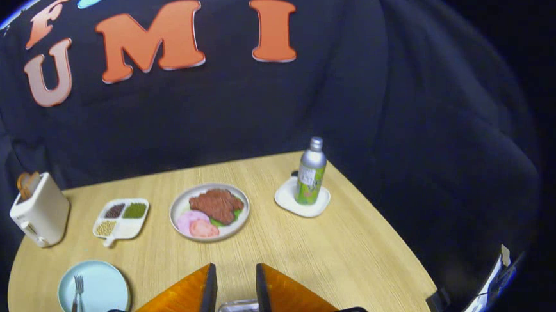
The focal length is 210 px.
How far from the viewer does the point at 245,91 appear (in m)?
0.624

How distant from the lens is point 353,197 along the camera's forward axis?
1.878ft

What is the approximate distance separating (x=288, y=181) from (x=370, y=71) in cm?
56.6

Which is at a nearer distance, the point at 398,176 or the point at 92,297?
the point at 92,297

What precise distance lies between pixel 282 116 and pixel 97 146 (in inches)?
26.49

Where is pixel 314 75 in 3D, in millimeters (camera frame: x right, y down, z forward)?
(132, -314, 658)

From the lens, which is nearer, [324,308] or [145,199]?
[324,308]

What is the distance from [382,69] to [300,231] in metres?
0.727

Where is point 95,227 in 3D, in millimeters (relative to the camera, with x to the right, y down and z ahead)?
(-494, 215, 381)

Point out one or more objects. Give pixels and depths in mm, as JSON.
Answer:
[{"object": "blue plate", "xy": [93, 291], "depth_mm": 211}]

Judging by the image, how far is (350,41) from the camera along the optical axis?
60.6 cm

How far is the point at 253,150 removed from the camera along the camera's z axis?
759 millimetres

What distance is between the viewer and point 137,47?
0.431 meters

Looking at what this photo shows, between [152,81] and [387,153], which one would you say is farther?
[387,153]

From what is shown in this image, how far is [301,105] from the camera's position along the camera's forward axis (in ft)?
2.327

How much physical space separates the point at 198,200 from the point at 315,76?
58.0 centimetres

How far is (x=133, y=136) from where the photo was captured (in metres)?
0.578

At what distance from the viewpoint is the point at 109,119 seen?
515mm
